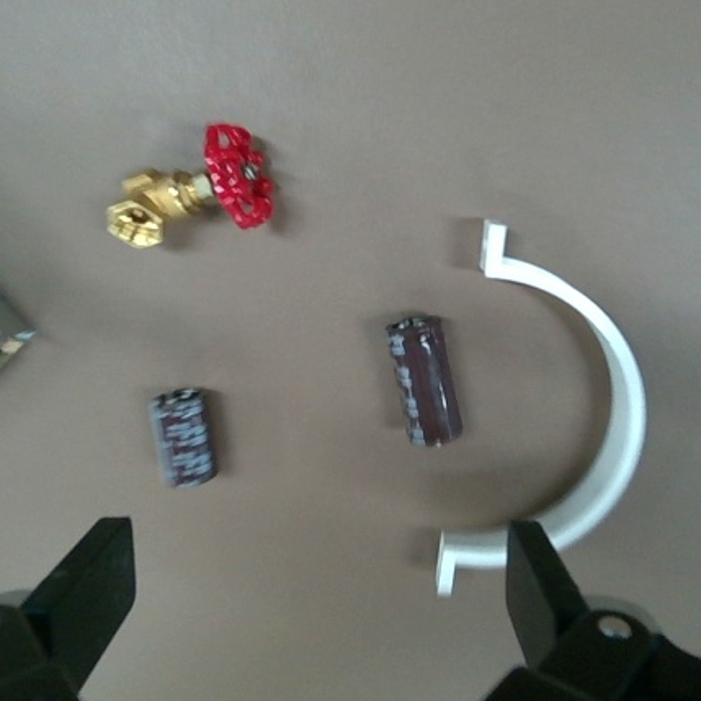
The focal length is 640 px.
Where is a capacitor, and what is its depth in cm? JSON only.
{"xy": [424, 378], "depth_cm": 32.2}
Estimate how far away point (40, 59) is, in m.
0.321
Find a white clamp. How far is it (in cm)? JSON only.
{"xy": [626, 410], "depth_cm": 32.0}
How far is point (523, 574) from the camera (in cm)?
13.5
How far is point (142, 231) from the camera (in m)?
0.304
